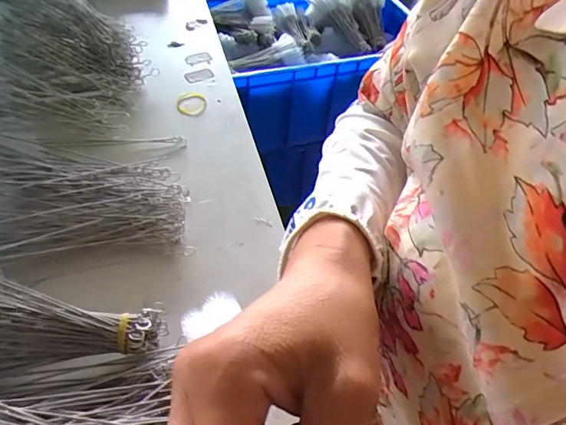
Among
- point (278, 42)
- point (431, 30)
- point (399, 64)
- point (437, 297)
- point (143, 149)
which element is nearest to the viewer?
point (437, 297)

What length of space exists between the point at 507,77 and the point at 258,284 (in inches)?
10.35

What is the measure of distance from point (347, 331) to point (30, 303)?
0.25 meters

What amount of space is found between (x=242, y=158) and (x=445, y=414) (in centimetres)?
34.2

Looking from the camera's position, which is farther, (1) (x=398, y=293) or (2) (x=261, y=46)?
(2) (x=261, y=46)

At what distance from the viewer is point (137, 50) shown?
535 millimetres

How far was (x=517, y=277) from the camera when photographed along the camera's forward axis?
0.540 ft

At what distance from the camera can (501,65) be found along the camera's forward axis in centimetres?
17.6

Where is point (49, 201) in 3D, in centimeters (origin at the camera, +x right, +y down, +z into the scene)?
(-20.1, -1.0, 38.1)

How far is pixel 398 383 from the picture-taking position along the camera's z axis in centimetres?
21.2

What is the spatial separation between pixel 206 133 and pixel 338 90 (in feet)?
2.25

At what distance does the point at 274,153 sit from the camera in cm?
116.9

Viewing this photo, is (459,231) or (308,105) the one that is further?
(308,105)

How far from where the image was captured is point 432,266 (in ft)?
0.64

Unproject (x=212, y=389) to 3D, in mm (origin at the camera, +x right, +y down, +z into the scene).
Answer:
(-21, 53, 132)

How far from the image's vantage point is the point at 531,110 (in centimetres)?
16.7

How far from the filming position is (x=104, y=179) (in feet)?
1.32

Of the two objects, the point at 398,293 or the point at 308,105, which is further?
the point at 308,105

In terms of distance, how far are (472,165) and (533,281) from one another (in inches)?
1.94

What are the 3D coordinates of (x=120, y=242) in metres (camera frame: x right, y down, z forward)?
(-0.139, 0.026, 0.378)

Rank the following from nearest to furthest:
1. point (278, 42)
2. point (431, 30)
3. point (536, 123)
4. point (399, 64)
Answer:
point (536, 123) < point (431, 30) < point (399, 64) < point (278, 42)

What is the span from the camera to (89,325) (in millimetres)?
305

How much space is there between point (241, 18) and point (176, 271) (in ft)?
3.10
